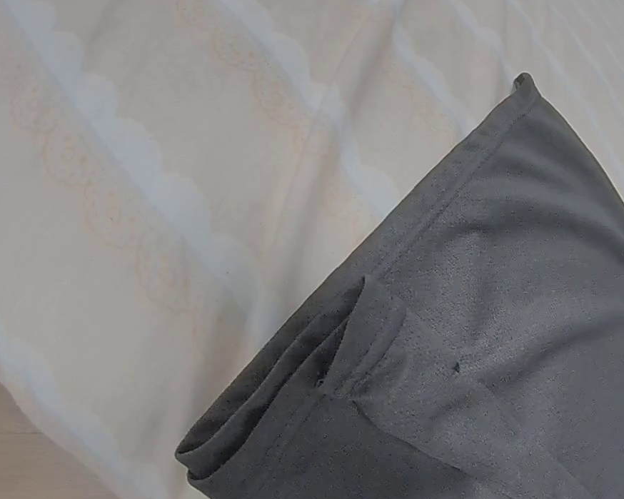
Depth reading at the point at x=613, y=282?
19 cm
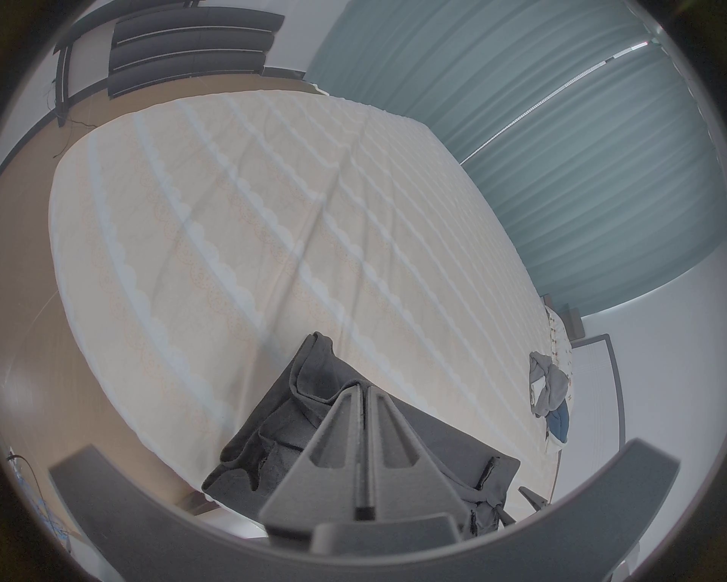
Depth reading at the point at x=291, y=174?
24 cm
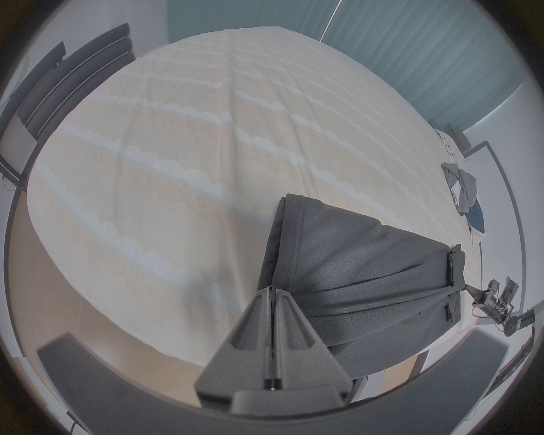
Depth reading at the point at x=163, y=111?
13 cm
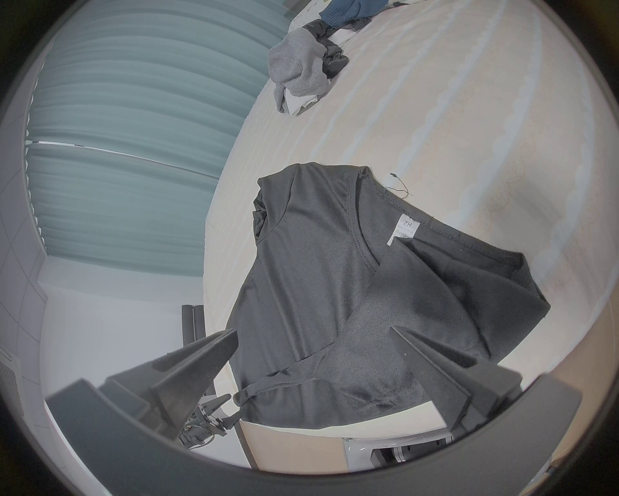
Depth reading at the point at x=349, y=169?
19 cm
